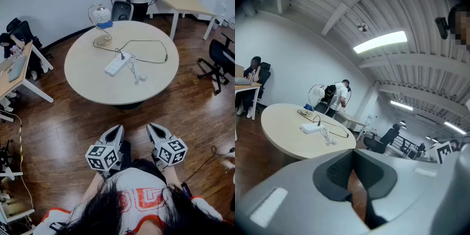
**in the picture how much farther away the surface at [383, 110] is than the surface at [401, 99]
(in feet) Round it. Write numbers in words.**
Six feet.

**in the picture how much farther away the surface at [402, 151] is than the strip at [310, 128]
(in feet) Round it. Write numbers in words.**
Seven feet.

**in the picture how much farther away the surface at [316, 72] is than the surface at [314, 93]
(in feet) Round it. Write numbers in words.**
Three feet.

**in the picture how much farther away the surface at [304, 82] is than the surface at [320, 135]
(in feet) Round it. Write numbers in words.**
Three feet.

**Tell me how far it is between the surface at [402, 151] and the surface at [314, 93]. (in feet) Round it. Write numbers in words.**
Thirteen feet.

